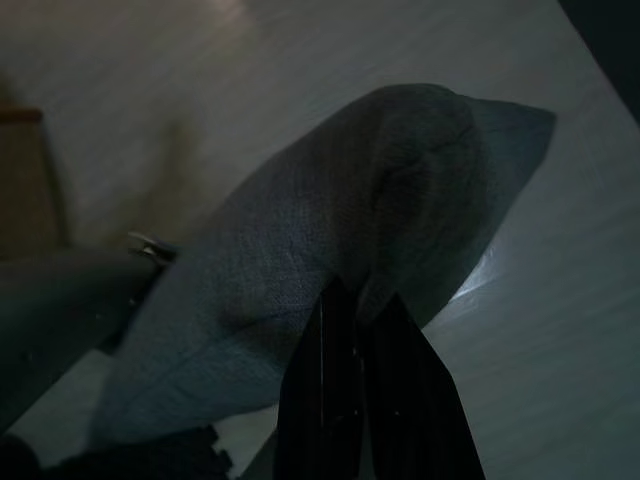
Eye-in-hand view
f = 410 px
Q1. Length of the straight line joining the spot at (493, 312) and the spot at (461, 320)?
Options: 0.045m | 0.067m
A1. 0.045m

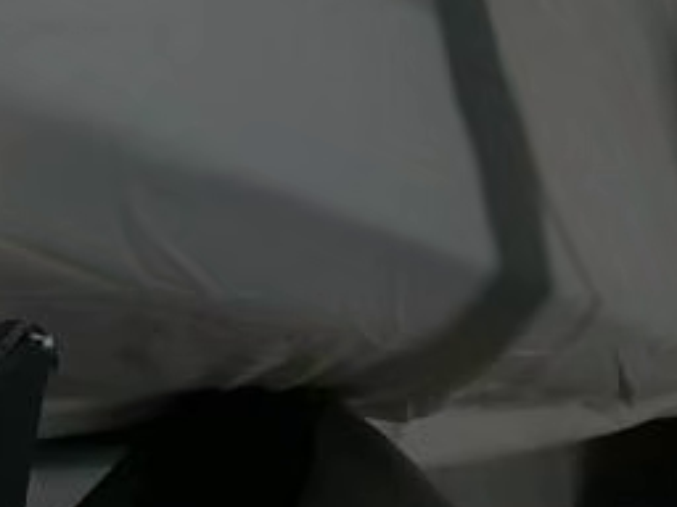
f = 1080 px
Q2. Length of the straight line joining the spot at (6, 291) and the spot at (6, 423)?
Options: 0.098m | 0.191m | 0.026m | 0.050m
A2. 0.098m

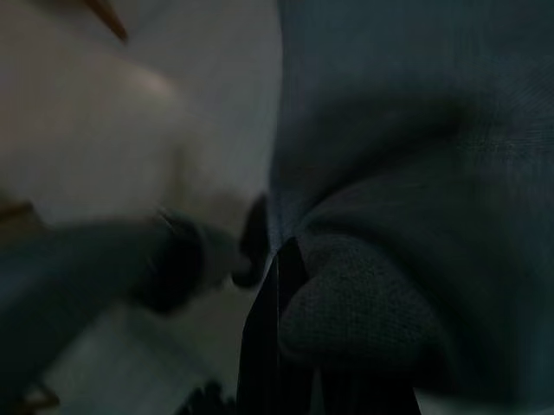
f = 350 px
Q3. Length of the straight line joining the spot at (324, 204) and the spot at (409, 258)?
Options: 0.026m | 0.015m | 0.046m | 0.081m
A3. 0.026m

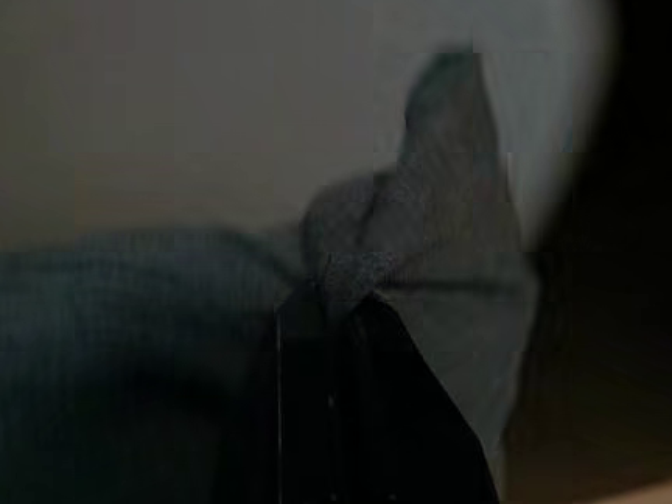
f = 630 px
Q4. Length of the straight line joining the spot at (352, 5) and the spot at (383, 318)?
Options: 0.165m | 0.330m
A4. 0.165m

